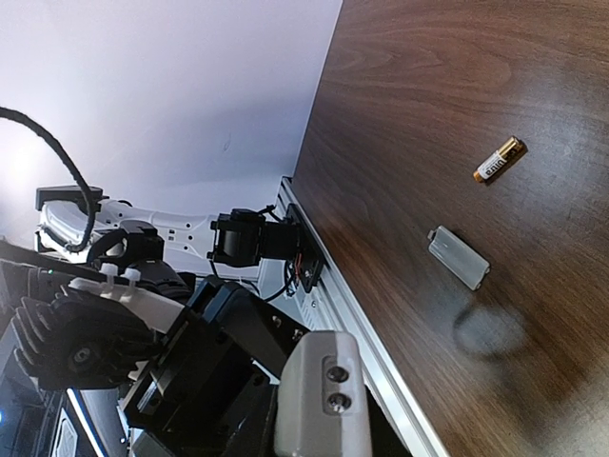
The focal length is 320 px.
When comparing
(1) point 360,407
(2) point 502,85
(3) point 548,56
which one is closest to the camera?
(1) point 360,407

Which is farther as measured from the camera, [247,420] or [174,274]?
[174,274]

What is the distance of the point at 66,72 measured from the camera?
1.547 ft

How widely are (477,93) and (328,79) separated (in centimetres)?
36.0

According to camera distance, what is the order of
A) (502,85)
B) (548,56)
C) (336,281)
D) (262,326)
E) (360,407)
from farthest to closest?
1. (336,281)
2. (502,85)
3. (548,56)
4. (262,326)
5. (360,407)

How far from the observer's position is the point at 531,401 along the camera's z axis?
14.6 centimetres

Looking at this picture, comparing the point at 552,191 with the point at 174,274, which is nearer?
the point at 552,191

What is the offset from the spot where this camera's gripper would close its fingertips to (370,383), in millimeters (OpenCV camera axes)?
(64, 111, 219)

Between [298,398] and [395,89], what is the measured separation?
34.7 cm

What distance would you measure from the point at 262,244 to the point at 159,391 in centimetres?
37.6

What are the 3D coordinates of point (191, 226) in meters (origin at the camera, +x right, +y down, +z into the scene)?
(-0.172, -0.001, 0.453)

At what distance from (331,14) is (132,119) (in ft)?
1.488

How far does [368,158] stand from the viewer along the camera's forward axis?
37.7cm

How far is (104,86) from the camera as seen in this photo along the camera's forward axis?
512 mm

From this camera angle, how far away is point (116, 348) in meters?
0.103

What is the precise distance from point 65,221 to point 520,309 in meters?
0.445

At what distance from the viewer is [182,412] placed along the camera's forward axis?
0.136 m

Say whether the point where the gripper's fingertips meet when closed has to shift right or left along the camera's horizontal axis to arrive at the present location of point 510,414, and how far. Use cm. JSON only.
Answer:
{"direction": "right", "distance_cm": 13.0}

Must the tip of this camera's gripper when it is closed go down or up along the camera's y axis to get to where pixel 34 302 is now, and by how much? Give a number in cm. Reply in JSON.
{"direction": "up", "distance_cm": 2.9}

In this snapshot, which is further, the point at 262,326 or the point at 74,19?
the point at 74,19

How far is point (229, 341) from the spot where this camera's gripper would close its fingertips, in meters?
0.067

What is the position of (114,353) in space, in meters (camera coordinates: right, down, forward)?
(-0.075, 0.049, 0.103)

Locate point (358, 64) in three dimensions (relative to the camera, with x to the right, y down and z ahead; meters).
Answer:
(0.072, -0.237, 0.427)

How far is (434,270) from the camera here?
254mm

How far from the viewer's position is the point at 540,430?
132mm

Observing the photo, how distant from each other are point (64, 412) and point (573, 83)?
18.352ft

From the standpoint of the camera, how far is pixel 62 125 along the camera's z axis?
1.701 ft
